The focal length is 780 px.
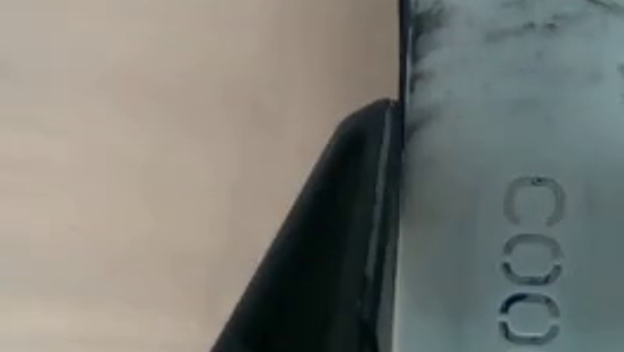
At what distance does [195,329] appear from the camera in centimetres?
28.2

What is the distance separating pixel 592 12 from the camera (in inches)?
4.79

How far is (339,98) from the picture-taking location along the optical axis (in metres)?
0.298

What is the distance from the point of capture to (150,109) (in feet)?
1.025

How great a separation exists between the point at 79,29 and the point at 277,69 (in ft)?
0.267

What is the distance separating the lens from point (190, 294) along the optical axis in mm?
286

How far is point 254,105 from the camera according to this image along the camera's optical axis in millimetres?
305

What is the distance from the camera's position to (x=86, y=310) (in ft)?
0.956

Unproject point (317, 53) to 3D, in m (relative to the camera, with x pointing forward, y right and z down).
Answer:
(0.308, 0.003, -0.048)

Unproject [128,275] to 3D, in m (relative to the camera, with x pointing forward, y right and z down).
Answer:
(0.293, -0.062, 0.035)

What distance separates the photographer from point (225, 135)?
0.994 ft

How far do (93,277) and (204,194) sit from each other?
47 millimetres

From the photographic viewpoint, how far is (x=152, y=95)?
0.314 m

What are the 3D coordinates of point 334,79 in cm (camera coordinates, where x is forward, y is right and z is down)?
(30.2, 0.9, -3.7)
